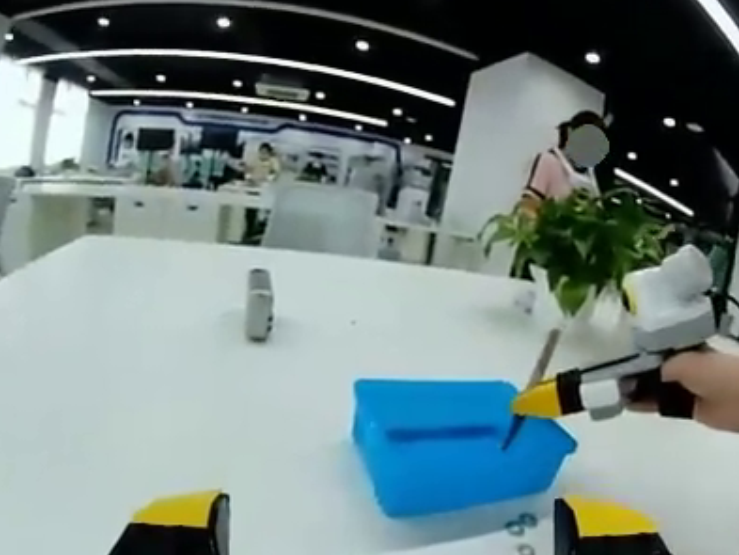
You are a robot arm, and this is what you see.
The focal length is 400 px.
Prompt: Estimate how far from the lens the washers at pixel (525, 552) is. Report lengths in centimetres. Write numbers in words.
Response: Twenty-two centimetres.

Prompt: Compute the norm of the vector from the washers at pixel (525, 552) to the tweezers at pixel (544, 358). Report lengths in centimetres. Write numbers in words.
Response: Sixteen centimetres.

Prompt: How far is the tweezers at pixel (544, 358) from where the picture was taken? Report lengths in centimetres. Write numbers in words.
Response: Thirty-one centimetres.

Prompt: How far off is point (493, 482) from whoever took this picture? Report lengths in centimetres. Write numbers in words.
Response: Twenty-six centimetres.

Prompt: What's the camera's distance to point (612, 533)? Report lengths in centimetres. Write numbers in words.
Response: Seven centimetres.

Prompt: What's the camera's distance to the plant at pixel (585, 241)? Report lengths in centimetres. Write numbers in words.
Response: Sixty-four centimetres.

